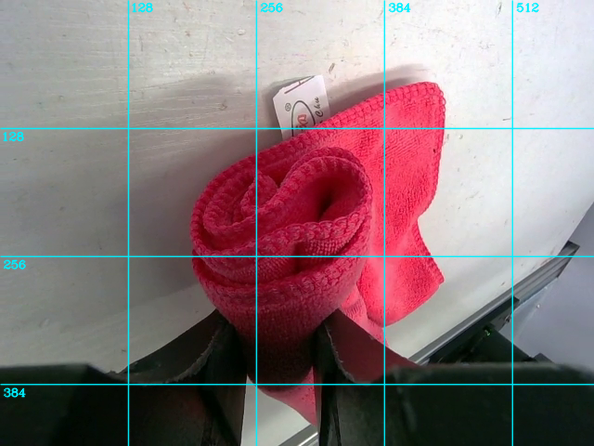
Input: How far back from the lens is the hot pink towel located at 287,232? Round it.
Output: 9 cm
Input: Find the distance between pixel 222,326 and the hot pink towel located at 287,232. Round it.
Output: 3 cm
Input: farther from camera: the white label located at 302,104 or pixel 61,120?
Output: the white label located at 302,104
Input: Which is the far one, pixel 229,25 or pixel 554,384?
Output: pixel 229,25
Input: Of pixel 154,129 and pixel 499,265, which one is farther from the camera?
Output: pixel 499,265
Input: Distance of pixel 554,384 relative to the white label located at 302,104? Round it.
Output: 12 cm
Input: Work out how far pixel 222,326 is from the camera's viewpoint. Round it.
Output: 10 cm
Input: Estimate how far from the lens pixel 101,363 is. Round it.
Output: 14 cm
